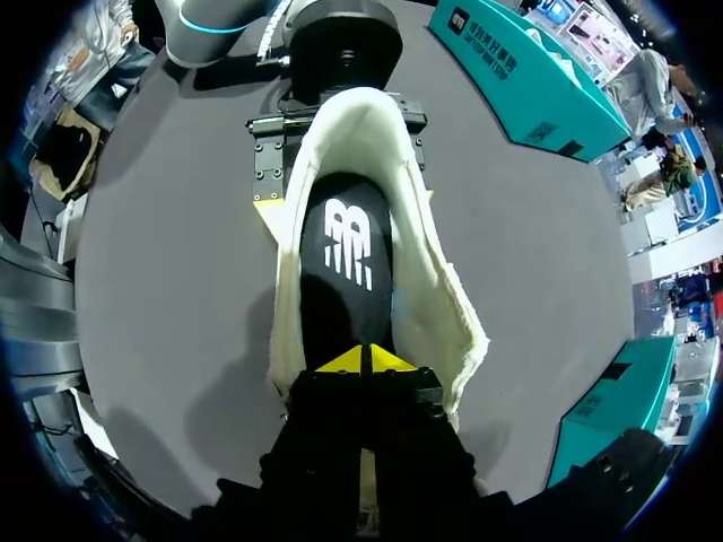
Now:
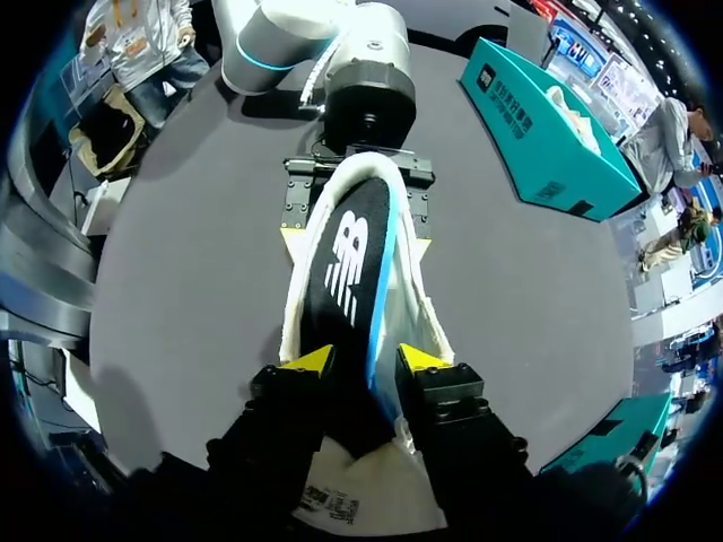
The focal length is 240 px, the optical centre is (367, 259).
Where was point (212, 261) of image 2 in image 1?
[186, 256]
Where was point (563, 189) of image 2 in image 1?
[554, 129]
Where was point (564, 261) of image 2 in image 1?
[561, 203]
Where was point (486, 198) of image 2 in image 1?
[476, 141]
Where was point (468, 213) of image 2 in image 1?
[460, 158]
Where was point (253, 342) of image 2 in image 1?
[249, 340]
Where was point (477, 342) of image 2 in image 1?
[489, 296]
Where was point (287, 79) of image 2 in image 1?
[240, 43]
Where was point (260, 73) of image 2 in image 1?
[209, 41]
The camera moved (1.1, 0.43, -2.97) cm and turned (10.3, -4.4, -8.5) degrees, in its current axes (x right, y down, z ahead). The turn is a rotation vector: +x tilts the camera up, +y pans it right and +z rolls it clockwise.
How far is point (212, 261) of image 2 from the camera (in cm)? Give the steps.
Same point in image 1: (186, 256)
Lens distortion: too large to triangulate
Estimated depth: about 20.9 cm
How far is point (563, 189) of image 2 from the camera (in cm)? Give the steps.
Same point in image 1: (554, 129)
Lens distortion: too large to triangulate
Estimated depth: about 25.4 cm
